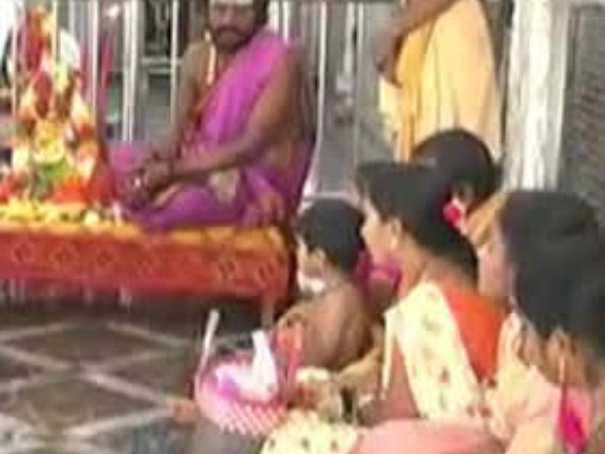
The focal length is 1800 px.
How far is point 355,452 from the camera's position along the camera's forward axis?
383cm

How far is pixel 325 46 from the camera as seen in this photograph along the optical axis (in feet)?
30.2

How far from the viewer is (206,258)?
256 inches

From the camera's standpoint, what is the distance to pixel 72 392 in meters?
5.54

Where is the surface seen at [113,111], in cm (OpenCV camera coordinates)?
(-111, -68, 1060)

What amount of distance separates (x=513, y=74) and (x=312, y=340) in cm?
185

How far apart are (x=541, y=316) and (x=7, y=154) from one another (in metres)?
4.53

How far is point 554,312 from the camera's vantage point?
10.5ft

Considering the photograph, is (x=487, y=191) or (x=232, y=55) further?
(x=232, y=55)

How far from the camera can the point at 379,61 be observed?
601cm

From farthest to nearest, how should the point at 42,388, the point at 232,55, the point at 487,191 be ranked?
the point at 232,55 > the point at 42,388 > the point at 487,191

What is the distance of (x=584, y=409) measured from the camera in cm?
317

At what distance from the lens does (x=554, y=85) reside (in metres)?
5.74

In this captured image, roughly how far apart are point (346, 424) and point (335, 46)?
6.72m

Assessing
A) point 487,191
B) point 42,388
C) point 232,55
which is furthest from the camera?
point 232,55

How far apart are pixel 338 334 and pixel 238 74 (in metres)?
2.13

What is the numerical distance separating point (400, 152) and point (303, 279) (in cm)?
59

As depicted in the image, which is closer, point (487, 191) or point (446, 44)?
point (487, 191)

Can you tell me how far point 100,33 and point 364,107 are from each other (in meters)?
1.44

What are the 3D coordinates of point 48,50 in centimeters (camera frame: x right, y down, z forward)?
(-103, -72, 730)

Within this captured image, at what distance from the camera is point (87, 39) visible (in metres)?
9.23

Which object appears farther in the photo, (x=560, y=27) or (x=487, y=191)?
(x=560, y=27)

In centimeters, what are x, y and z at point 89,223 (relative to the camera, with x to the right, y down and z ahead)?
(-79, -1, 666)
